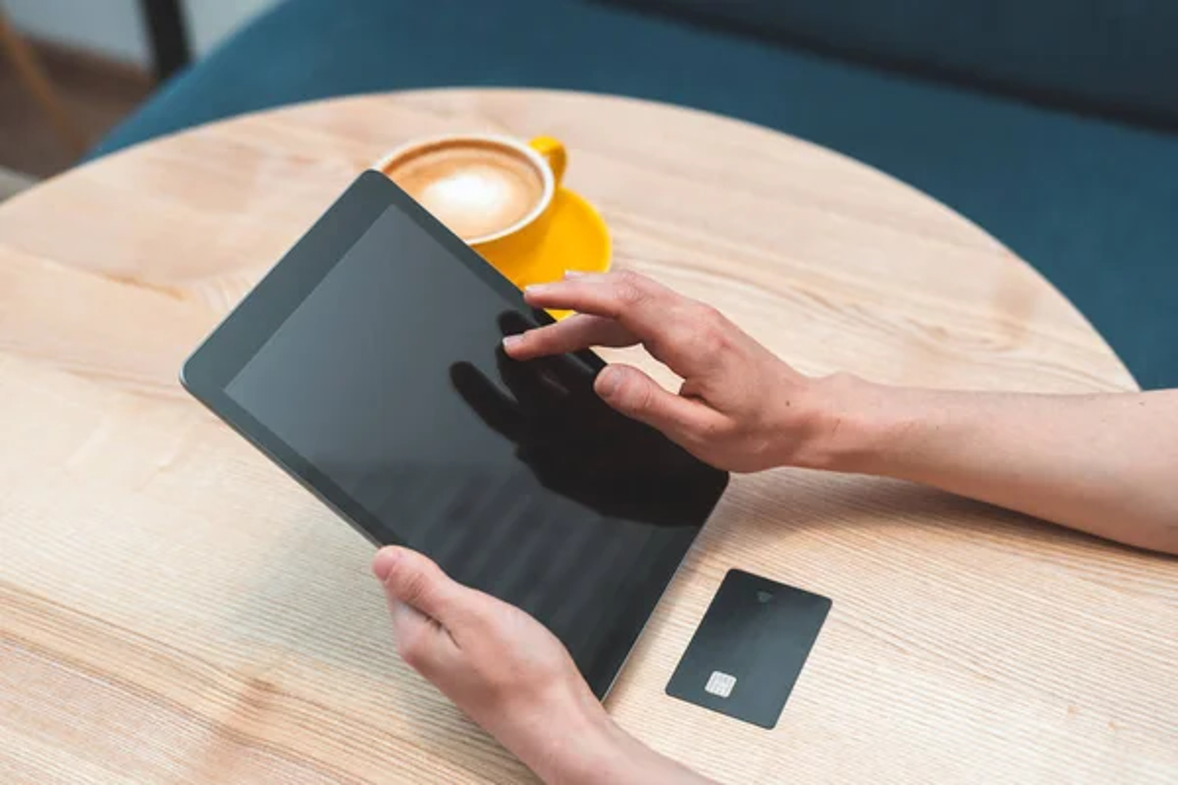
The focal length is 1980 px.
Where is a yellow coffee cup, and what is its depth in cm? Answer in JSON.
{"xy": [485, 191], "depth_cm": 107.9}
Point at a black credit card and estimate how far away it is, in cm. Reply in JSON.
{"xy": [749, 648], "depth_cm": 95.5}
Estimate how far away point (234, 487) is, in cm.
103.3
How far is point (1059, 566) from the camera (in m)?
0.99
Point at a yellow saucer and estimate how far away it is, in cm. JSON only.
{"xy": [566, 244], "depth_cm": 110.3}
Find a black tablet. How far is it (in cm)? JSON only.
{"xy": [452, 424], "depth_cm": 93.3}
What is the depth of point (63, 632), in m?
0.97
